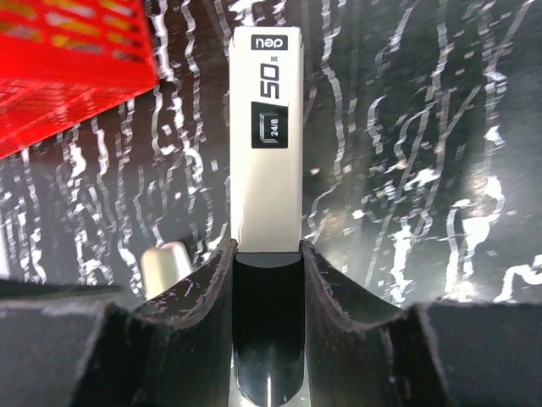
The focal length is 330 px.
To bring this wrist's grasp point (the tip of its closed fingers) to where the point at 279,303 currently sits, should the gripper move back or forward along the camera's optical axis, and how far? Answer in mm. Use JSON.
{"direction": "back", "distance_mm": 19}

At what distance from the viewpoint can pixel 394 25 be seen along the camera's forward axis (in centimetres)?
22.4

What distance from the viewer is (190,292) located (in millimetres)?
87

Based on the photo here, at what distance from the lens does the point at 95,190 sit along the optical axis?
0.414 metres

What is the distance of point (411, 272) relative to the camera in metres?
0.248

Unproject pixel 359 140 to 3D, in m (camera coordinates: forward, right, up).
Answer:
(0.249, 0.064, 0.050)

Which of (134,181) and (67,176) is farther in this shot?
(67,176)

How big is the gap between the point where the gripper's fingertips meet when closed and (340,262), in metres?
0.139

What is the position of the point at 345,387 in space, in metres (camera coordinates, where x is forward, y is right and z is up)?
(0.067, 0.014, -0.036)

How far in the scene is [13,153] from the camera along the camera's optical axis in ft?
1.623

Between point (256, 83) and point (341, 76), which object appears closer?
point (256, 83)

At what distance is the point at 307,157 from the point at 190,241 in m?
0.160

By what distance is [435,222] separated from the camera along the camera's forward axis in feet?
0.766

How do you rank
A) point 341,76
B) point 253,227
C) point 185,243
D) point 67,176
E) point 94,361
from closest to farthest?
point 94,361
point 253,227
point 341,76
point 185,243
point 67,176

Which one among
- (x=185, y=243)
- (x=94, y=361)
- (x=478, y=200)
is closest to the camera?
(x=94, y=361)

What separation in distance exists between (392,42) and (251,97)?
0.146 meters

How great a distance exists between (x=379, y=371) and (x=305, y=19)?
0.264 m

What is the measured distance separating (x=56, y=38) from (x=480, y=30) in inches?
11.07

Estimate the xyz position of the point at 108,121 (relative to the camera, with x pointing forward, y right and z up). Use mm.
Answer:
(380, -191, 98)

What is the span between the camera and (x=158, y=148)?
349 mm

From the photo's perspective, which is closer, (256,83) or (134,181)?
(256,83)

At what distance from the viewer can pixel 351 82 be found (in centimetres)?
24.4

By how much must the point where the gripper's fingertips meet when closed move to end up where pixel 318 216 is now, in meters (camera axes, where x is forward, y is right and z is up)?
(0.126, 0.039, 0.011)

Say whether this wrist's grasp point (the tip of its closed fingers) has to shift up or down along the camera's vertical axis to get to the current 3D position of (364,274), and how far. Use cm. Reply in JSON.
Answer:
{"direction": "down", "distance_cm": 3.4}

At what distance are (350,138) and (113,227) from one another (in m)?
0.310

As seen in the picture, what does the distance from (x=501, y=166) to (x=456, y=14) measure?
100 mm

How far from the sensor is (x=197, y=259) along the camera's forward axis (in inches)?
13.78
